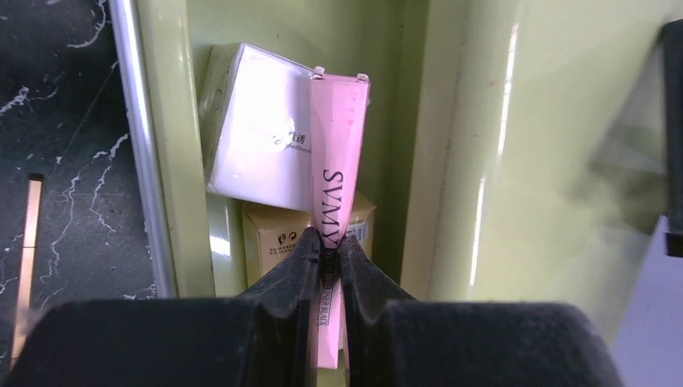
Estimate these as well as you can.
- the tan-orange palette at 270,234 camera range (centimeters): 16
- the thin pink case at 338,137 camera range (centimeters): 12
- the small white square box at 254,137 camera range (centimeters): 13
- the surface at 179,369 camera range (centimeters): 3
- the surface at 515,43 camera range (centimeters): 11
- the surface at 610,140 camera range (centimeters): 15
